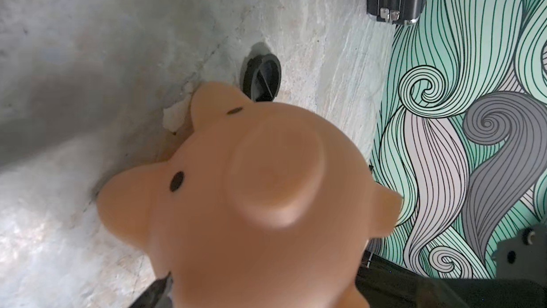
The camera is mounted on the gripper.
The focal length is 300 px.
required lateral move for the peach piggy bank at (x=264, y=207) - Left.
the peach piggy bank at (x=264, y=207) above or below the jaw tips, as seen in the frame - Above.
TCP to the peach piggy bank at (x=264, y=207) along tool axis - 0.013m.
